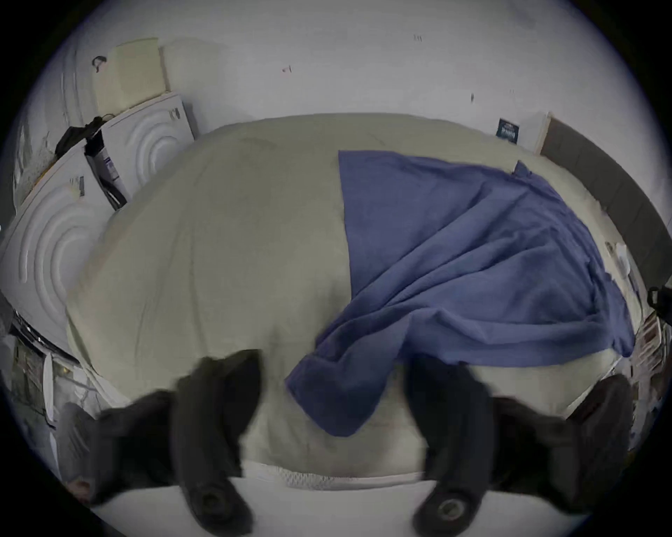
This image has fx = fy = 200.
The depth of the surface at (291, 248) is 8.1 in.
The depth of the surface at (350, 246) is 8.1 in.
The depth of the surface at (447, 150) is 15.3 in.
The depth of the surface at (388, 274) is 7.0 in.
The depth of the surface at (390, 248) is 8.0 in.
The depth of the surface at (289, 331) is 6.1 in.
